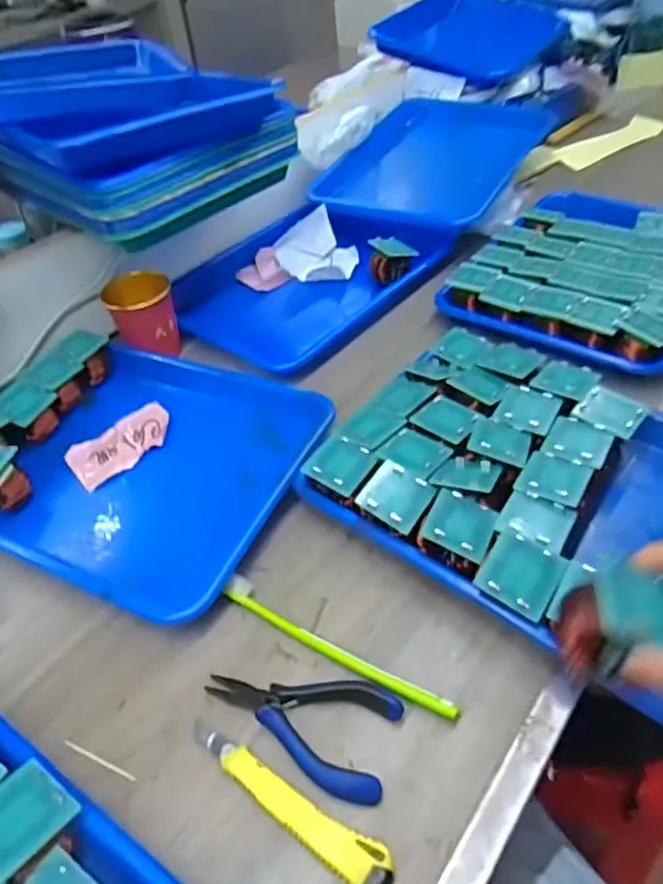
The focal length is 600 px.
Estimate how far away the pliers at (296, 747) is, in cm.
37.0
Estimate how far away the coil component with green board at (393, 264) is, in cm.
73.0
